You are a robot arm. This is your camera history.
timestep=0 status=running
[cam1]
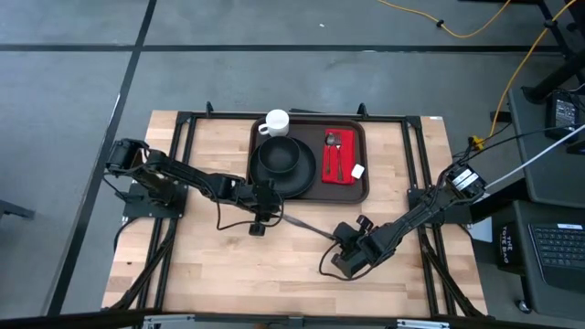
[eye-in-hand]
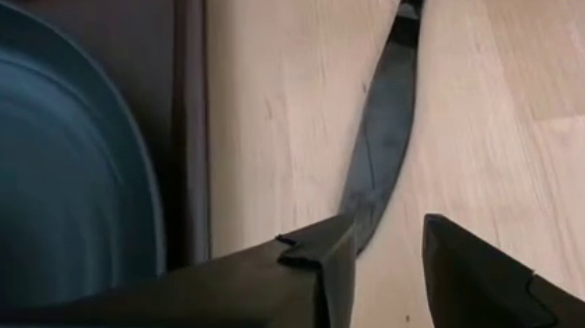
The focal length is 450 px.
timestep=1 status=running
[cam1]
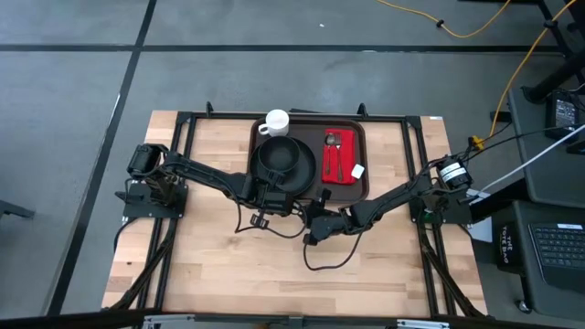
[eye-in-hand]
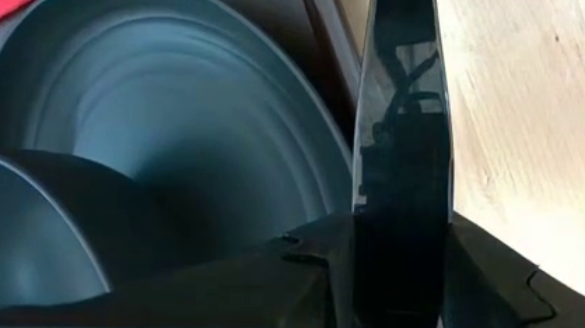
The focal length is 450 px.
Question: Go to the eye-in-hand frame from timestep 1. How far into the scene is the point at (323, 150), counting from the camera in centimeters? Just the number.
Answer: 17.8

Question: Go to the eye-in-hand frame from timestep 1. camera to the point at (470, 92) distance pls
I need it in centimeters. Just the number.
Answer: 16.5

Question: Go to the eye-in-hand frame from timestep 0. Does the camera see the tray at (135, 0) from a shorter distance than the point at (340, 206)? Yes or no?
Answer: No.

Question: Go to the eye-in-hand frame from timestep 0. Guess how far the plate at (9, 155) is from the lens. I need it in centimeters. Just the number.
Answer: 18.5

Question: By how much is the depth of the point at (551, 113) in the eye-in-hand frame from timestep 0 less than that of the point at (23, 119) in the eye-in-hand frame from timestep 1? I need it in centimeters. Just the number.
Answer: 8.5

